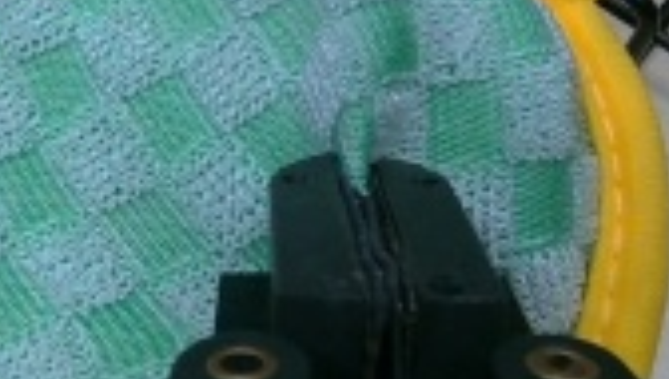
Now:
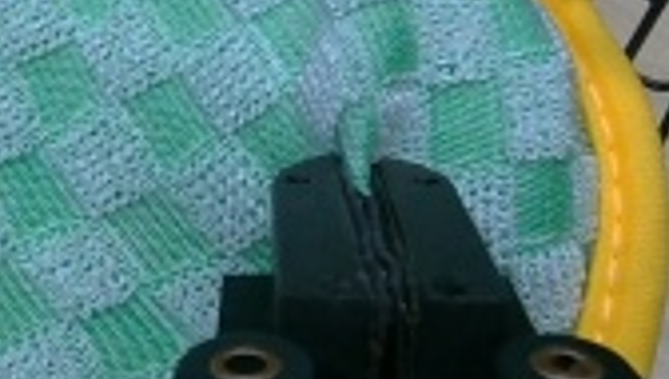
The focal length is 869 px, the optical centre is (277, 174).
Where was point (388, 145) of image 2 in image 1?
moved
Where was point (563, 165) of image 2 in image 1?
moved
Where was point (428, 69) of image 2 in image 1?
moved
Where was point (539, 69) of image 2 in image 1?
moved
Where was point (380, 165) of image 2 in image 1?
moved
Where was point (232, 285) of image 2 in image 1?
on the gripper
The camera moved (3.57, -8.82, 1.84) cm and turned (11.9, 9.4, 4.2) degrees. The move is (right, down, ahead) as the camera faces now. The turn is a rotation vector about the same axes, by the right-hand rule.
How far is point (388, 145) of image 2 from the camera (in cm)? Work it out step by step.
Same point in image 1: it moved, so can't triangulate
Estimated depth ≈ 12.2 cm
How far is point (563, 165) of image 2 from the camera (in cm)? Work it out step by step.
Same point in image 1: it moved, so can't triangulate
Estimated depth ≈ 12.0 cm
